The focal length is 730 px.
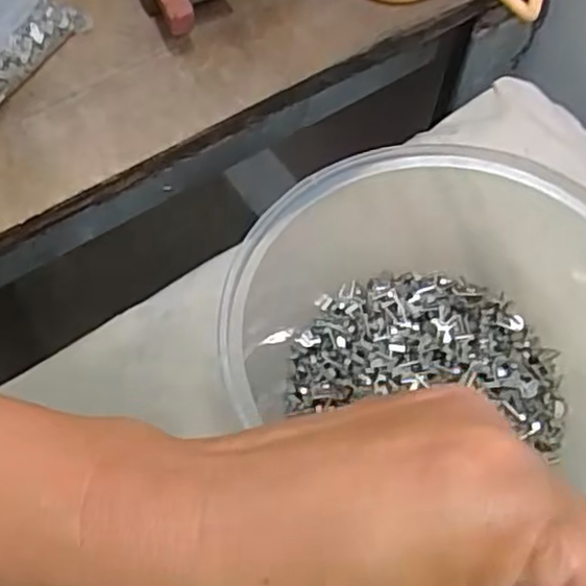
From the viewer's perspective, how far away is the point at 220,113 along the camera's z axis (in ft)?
1.064

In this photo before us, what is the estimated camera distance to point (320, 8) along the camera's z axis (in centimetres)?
35.3

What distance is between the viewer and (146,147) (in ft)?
1.029

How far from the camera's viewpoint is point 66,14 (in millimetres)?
338

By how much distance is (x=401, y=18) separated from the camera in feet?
1.152

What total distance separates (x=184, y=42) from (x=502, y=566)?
0.931 feet

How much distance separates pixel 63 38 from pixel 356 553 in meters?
0.295

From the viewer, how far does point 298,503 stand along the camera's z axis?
138 mm

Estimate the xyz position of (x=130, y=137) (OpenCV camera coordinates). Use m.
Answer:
(-0.072, -0.069, 0.317)

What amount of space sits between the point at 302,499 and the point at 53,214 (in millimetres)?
208

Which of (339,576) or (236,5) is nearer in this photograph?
(339,576)

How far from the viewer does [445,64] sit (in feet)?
1.471

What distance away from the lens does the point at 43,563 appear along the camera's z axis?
143 millimetres

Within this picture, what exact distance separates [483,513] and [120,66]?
0.278 meters

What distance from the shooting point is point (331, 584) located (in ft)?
0.424

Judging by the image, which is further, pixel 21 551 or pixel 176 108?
pixel 176 108

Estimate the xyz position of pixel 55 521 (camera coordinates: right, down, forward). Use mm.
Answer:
(-48, 46, 144)

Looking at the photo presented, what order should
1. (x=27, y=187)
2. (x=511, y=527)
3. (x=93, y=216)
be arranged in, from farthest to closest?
(x=93, y=216)
(x=27, y=187)
(x=511, y=527)

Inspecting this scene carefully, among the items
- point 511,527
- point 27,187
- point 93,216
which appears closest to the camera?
point 511,527

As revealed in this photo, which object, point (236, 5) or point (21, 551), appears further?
point (236, 5)

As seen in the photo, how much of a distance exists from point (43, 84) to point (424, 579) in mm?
285

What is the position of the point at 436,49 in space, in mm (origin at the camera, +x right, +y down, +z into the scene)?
(81, -139, 418)

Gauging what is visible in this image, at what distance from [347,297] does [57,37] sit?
7.34 inches
